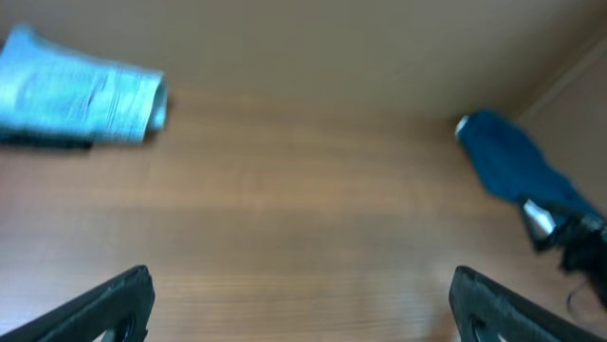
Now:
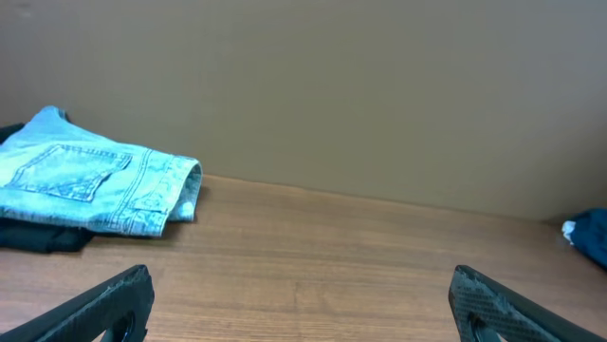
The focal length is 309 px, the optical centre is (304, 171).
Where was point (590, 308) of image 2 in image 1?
[443, 184]
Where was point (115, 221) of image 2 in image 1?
[107, 135]
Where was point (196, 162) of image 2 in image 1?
[160, 81]
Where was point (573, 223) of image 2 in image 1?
[464, 122]
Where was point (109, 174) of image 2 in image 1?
[92, 96]
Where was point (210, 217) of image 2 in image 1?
[177, 125]
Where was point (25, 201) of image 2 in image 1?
[38, 123]
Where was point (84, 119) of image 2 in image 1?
[53, 41]
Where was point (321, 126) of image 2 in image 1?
[264, 47]
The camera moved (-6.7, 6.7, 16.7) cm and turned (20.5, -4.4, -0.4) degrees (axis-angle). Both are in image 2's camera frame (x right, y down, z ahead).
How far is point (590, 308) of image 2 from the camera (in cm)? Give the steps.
Match in image 1: (443, 184)
Lens distortion: small
With the camera's turn undone = (443, 184) rotated by (-20.5, 4.4, 0.4) degrees = (486, 306)
Disparity in x = 486 - 590 = -104 px
Pixels from centre = 486 - 304 = 182 px
Depth = (focal length × move right - pixels from centre × move ahead) / disparity = (309 × (-6.7) - 182 × 16.7) / (-104) = (-2070.3 - 3039.4) / (-104) = -5109.7 / (-104) = 49.1 cm
